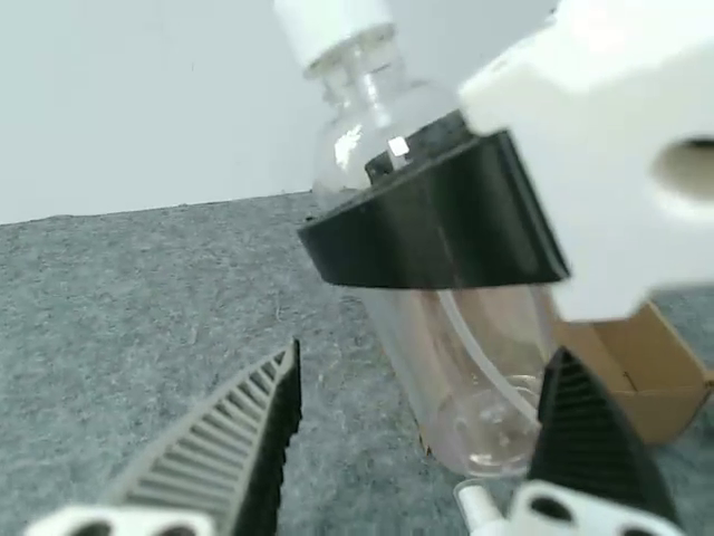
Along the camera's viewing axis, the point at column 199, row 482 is 3.2 inches out.
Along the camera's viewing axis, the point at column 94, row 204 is 17.0 inches out.
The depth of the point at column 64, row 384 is 11.1 inches.
